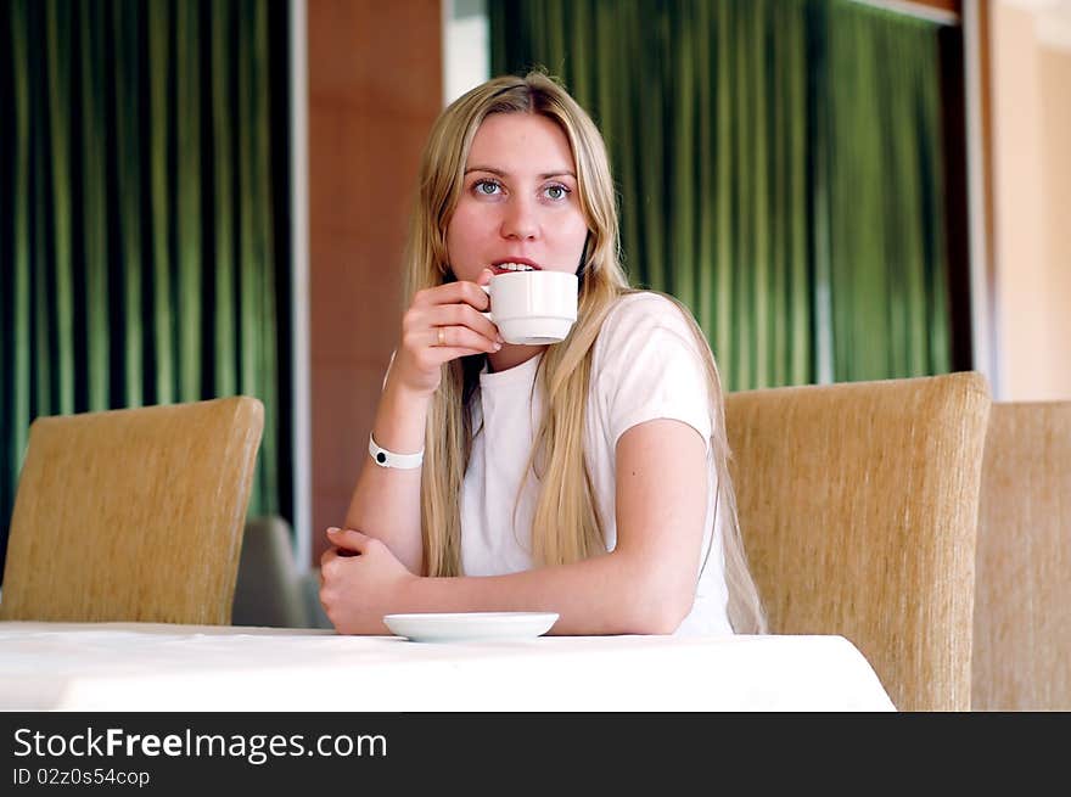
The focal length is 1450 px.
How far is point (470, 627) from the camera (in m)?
1.034
